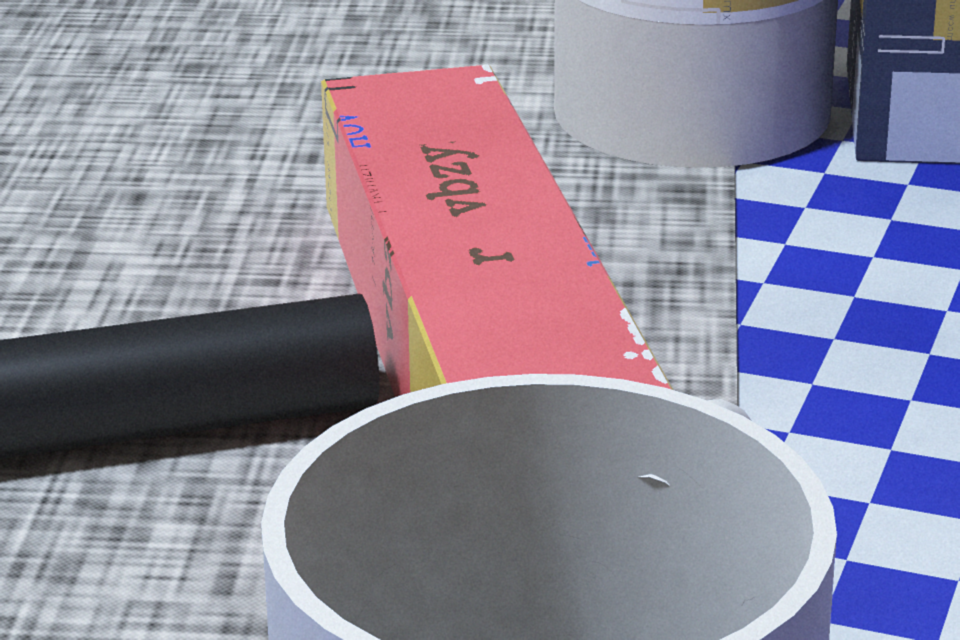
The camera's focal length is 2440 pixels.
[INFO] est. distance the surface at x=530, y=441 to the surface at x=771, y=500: 3.9 centimeters.
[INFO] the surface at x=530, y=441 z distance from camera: 36.3 centimeters.
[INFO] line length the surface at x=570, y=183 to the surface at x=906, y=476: 15.6 centimeters.
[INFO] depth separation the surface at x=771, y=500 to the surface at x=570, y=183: 28.7 centimeters.
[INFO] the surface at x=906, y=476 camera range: 50.7 centimeters.
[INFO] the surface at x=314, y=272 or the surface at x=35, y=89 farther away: The surface at x=35, y=89.
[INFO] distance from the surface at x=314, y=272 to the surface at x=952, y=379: 15.4 centimeters.
